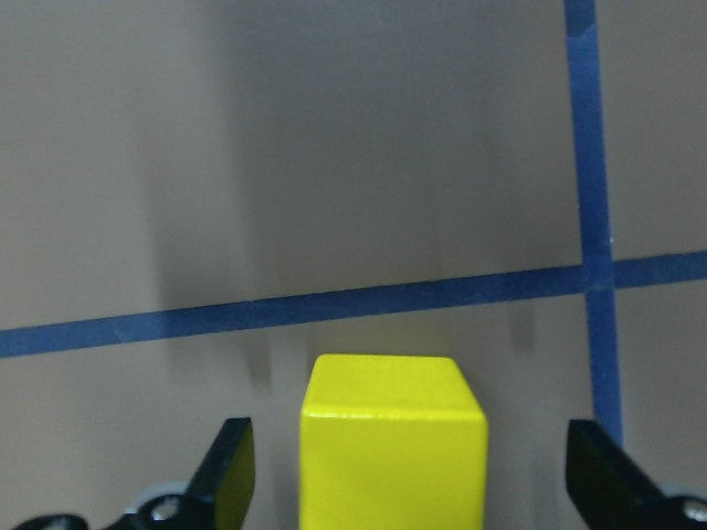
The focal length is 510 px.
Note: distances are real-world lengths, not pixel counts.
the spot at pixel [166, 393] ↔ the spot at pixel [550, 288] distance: 14.0 cm
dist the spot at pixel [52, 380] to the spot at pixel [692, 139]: 23.7 cm
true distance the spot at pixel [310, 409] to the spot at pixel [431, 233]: 7.4 cm
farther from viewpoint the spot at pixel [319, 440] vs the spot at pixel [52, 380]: The spot at pixel [52, 380]
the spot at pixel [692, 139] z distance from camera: 17.2 cm
